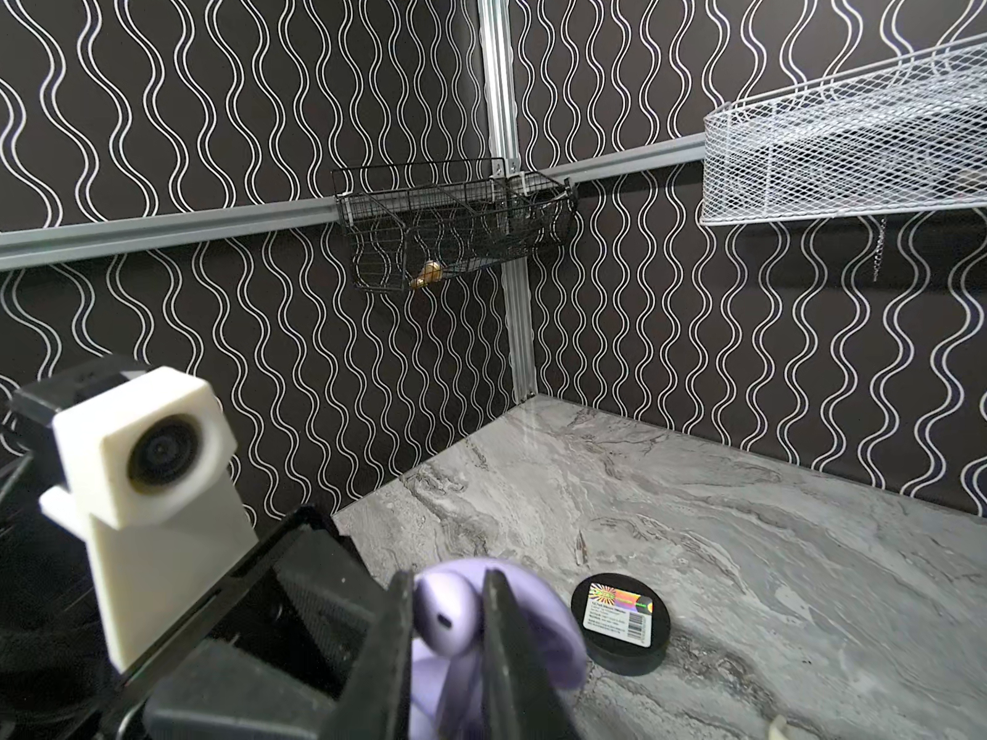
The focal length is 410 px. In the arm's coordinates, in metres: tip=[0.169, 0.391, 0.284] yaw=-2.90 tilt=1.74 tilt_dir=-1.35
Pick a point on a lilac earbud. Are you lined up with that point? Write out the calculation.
Lilac earbud: pixel (445, 614)
Going straight down, the gripper lands at: (453, 597)
Gap right in the picture ~ 0.000 m
Gap up in the picture ~ -0.013 m
Picture right, in the arm's axes = (cos(yaw), sin(yaw)) = (cos(-2.90), sin(-2.90)) = (-0.971, -0.239)
Picture up, in the arm's axes = (-sin(yaw), cos(yaw)) = (0.239, -0.971)
Move = gap right * picture right + gap up * picture up = 0.000 * (-0.971, -0.239) + (-0.013) * (0.239, -0.971) = (-0.003, 0.013) m
Target = tip + move = (0.169, 0.391) + (-0.003, 0.013) = (0.166, 0.404) m
Length of the move = sqrt((-0.003)**2 + 0.013**2) = 0.013 m
Lined up (within 0.02 m)? 0.013 < 0.02, so yes
